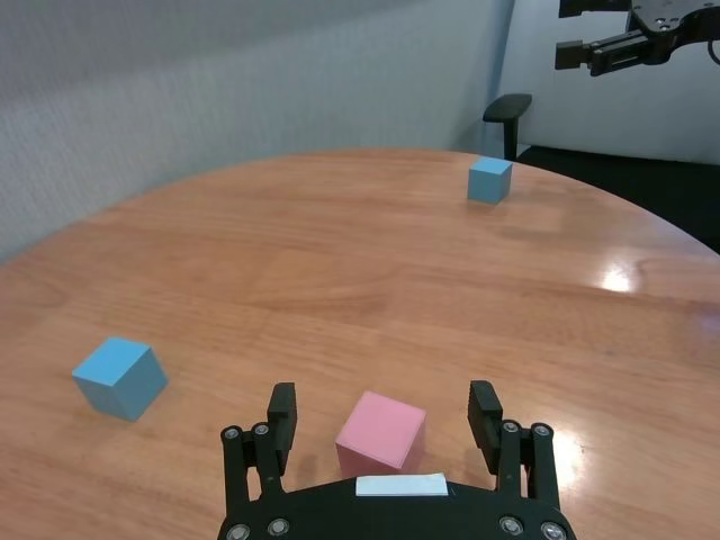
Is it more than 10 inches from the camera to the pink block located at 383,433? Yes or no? No
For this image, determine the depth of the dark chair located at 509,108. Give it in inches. Estimated at 44.7 inches.
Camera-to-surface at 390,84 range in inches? Close to 33.9 inches.
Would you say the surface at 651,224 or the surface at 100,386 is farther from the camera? It's the surface at 651,224.
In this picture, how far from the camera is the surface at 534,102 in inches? It's roughly 49.4 inches from the lens.
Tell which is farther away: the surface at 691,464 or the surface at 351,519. It would be the surface at 691,464.
